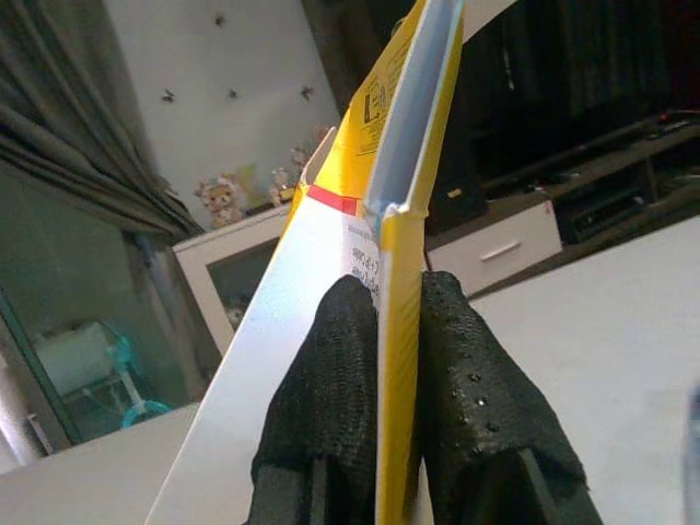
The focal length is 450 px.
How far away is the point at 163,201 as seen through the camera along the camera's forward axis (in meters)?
1.31

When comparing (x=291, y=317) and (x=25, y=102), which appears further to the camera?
(x=25, y=102)

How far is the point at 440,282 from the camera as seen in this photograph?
8.1 centimetres

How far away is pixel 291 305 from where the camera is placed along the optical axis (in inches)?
4.83

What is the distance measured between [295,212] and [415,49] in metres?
0.07

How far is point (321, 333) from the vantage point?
7.2 cm

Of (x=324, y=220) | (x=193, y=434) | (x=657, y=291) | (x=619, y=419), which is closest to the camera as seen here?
(x=193, y=434)

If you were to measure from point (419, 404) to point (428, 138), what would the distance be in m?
0.04

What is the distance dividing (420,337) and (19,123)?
4.779 ft

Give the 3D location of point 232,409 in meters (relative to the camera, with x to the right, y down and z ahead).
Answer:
(-0.029, 0.036, 0.106)

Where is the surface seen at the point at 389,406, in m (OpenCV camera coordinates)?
(0.005, 0.021, 0.065)

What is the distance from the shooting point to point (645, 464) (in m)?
0.25

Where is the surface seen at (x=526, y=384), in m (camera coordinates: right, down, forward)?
(0.025, 0.018, 0.063)

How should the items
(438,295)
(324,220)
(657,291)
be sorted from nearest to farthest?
(438,295)
(324,220)
(657,291)

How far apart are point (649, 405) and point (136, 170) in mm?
1325

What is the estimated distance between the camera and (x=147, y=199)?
4.275 feet

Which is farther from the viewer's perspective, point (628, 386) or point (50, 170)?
point (50, 170)

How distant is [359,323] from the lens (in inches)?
2.84

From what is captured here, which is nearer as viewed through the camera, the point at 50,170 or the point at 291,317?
the point at 291,317

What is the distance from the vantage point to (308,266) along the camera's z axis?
0.423 feet

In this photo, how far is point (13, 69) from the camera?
114.7cm

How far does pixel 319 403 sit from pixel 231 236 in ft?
3.69

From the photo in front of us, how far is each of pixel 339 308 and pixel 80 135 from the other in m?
1.42
